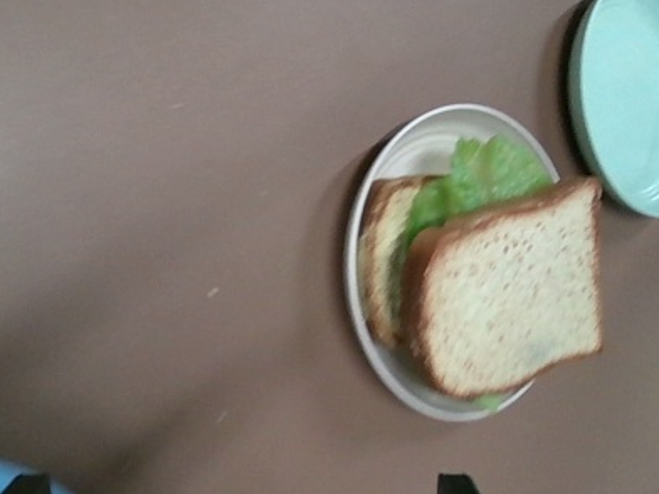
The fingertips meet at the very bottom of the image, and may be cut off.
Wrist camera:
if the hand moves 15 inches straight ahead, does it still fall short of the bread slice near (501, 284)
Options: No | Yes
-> No
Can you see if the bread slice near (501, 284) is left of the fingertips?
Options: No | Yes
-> No
